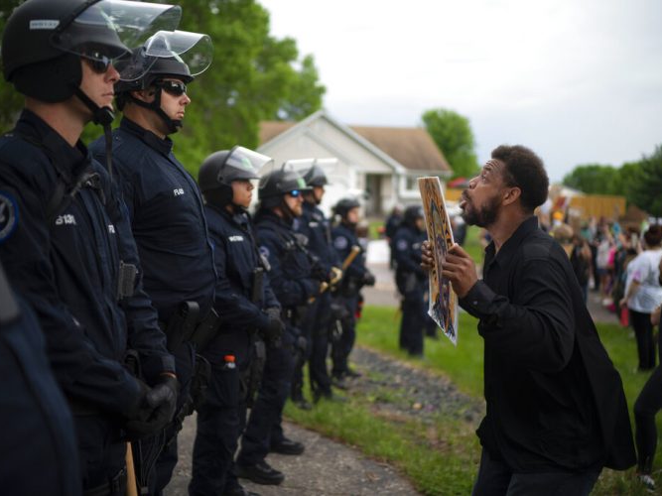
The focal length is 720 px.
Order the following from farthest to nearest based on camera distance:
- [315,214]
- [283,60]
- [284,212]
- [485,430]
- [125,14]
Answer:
[283,60]
[315,214]
[284,212]
[485,430]
[125,14]

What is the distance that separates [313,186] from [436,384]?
3.23 meters

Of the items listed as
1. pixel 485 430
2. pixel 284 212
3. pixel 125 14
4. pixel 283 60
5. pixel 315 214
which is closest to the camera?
pixel 125 14

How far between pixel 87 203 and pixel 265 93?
29652 millimetres

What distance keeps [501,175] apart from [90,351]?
82.5 inches

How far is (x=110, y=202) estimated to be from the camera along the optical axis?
2871mm

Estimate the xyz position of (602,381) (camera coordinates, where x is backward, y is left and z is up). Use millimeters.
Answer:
(-3149, -1175, -577)

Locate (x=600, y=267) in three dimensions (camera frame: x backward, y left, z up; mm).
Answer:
(-19985, -7399, -531)

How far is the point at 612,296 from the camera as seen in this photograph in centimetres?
1687

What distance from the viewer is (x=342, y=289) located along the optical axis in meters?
10.7

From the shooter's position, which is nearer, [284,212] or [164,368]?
[164,368]

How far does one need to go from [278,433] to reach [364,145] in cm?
4812

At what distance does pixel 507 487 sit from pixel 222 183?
308 cm

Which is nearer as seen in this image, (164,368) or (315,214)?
(164,368)

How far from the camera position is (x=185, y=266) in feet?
12.8

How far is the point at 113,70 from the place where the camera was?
8.98 ft

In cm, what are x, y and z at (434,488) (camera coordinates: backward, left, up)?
(-561, -80, -186)

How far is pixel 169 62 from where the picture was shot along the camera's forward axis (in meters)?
4.03

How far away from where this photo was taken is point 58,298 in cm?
230

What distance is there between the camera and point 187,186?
3.98 m

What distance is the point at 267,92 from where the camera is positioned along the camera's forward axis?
3158 centimetres

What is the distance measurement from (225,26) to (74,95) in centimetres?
2099

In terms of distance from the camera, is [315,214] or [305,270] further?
[315,214]
